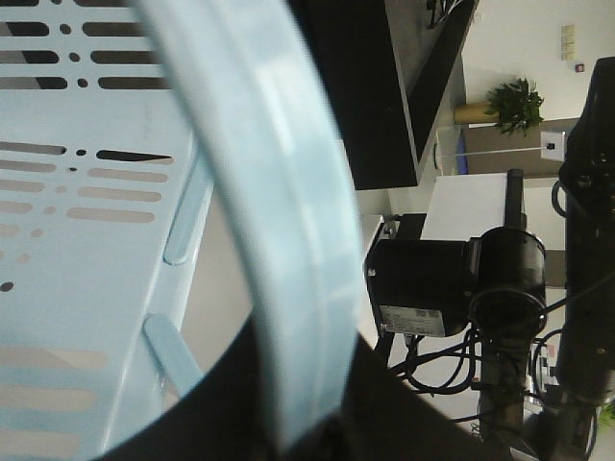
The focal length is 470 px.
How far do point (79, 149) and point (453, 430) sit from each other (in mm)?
264

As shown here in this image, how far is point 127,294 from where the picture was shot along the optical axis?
0.22 metres

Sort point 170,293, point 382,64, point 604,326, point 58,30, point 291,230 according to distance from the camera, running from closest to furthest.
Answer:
point 291,230 → point 170,293 → point 58,30 → point 604,326 → point 382,64

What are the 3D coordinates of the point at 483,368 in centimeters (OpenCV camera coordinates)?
(18.6, 15.4, 47.0)

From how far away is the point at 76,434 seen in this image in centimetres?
17.8

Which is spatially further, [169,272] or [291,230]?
[169,272]

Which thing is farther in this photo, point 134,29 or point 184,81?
point 134,29

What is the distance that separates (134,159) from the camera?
271mm

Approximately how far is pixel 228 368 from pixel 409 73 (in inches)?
40.80

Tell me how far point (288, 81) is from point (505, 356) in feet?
1.55

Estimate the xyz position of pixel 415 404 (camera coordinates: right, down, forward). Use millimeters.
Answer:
(18, 29, 71)

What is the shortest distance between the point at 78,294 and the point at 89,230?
40 mm

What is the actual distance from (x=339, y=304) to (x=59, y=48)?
27.4cm

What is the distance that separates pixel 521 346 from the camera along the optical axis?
0.46 meters

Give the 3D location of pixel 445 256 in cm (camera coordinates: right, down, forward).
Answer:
(17.9, 5.4, 56.8)

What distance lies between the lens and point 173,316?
217mm

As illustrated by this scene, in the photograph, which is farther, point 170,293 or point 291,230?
point 170,293

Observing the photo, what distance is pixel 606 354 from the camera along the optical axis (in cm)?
39.7

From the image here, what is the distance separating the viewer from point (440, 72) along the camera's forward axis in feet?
3.51

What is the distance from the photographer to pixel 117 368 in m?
0.19

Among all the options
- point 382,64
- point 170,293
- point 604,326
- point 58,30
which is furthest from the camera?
point 382,64

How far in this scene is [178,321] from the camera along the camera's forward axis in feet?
0.71

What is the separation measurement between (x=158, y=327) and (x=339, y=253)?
16.5cm
